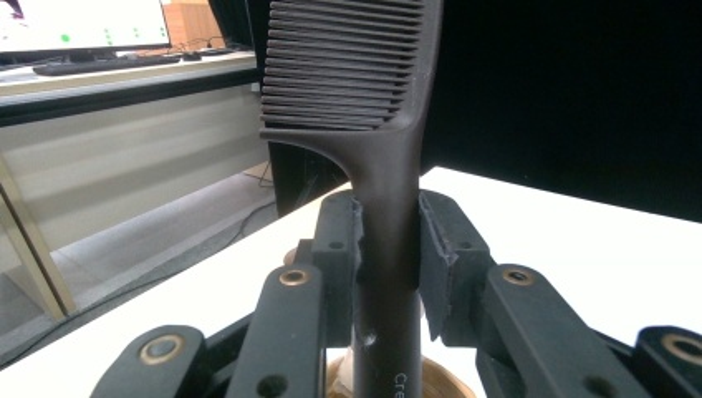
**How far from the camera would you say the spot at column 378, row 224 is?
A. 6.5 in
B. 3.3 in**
B.

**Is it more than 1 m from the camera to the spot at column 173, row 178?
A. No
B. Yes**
B.

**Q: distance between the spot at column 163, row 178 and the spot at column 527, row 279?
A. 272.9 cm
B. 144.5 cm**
B.

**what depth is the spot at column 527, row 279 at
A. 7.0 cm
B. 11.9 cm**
A.

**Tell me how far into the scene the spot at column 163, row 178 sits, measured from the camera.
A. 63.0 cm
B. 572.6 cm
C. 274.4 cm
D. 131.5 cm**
D.

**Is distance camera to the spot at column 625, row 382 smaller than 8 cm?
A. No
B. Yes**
B.

